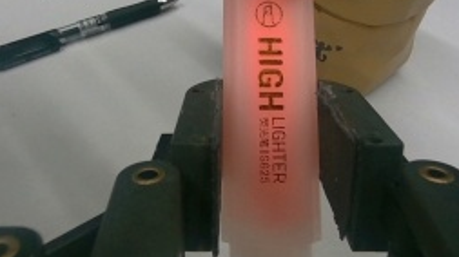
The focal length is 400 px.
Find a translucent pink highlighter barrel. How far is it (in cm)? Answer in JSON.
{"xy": [269, 136], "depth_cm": 8.4}
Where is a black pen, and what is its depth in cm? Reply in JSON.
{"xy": [69, 35], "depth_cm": 26.6}
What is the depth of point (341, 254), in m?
0.17
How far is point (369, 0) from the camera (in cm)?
18.2
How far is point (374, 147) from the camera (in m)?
0.07
